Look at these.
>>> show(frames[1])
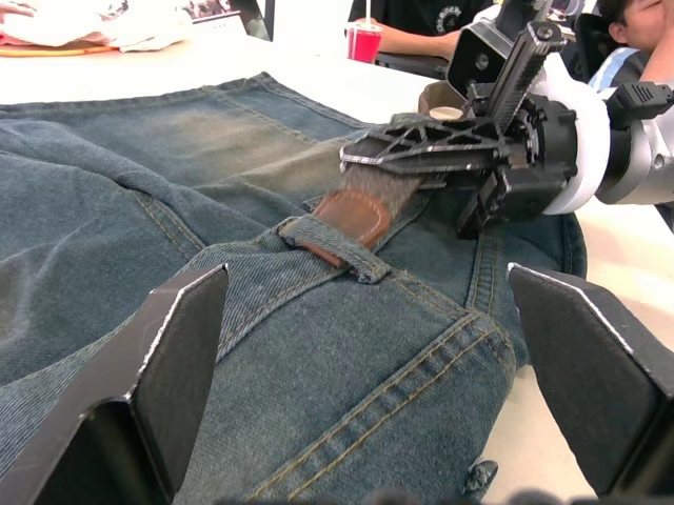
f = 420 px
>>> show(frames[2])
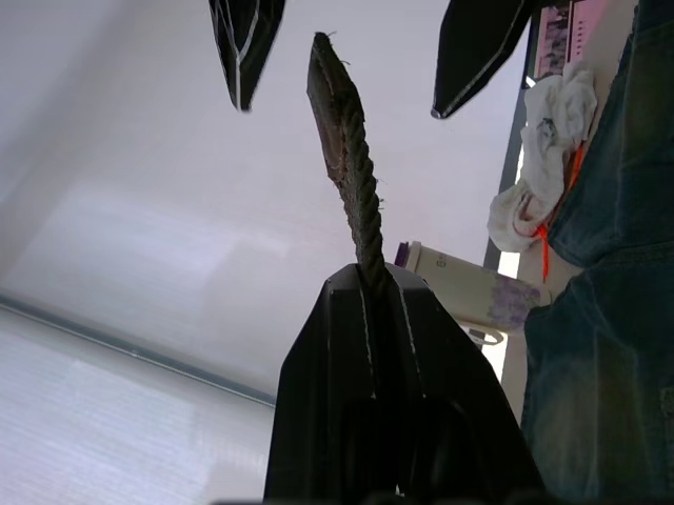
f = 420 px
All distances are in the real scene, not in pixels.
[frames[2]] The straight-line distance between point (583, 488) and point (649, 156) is 27.2 cm.
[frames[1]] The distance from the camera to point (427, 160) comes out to 20.3 cm.
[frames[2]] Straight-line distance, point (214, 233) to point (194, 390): 32.2 cm.
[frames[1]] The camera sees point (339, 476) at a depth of 11.9 cm.
